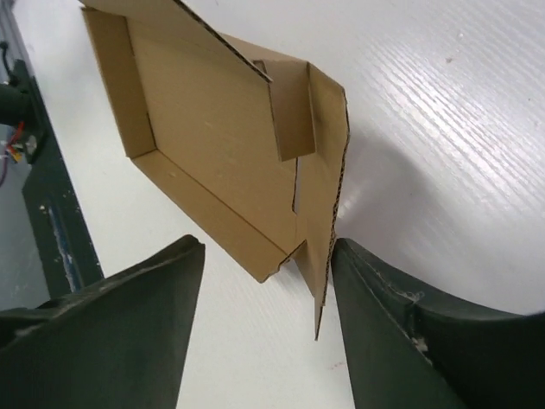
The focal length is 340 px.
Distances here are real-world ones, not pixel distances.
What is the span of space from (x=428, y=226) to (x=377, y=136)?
0.202 ft

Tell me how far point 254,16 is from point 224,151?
125 mm

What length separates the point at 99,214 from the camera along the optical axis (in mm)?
404

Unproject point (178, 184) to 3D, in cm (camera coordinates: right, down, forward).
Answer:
(-7.8, -1.6, 27.9)

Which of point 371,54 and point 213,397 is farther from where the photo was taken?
point 213,397

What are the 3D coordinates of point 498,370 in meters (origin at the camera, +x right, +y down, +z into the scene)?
(0.032, 0.023, 0.047)

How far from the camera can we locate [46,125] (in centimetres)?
50.5

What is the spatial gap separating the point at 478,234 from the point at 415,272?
0.039 metres

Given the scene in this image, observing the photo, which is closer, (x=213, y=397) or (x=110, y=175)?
(x=213, y=397)

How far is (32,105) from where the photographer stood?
0.525 meters

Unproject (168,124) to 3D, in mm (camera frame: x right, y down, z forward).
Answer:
(-85, -66, 276)

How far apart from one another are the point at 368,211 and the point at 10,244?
2.057 ft

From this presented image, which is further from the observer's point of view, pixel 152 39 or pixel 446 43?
pixel 152 39

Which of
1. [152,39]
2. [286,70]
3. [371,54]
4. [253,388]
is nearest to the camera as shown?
[286,70]

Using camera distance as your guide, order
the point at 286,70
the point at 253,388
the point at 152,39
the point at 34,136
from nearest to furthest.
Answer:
the point at 286,70 < the point at 152,39 < the point at 253,388 < the point at 34,136

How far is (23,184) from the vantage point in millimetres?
548

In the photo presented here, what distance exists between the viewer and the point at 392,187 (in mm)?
202

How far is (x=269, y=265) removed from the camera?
21.7cm

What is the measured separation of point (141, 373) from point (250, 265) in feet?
0.450

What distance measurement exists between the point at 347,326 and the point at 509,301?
0.330 ft

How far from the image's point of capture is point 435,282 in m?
0.186

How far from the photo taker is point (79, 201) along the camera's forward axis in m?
0.436

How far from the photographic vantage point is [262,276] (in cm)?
21.2
